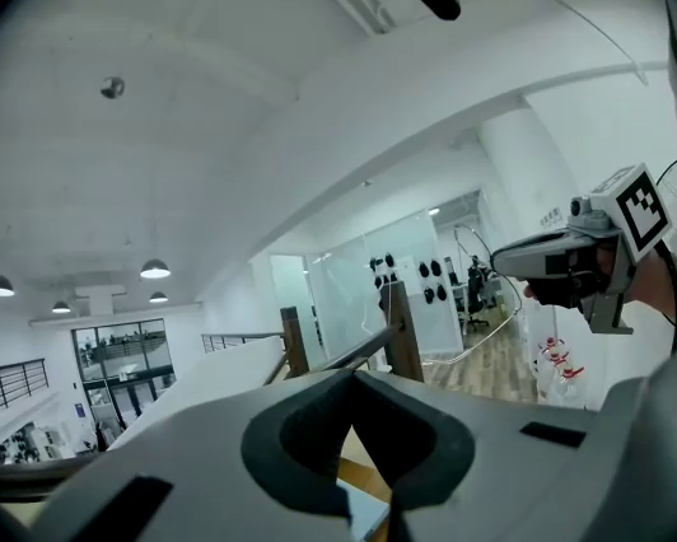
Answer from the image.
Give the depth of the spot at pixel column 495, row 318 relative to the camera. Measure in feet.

approximately 10.9 ft

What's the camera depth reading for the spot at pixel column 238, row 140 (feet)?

approximately 7.4 ft

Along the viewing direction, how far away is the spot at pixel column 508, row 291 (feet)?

approximately 7.9 ft

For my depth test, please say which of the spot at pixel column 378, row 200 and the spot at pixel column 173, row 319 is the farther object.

the spot at pixel column 173, row 319

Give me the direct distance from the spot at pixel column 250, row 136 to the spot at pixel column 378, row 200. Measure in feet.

approximately 7.8 ft

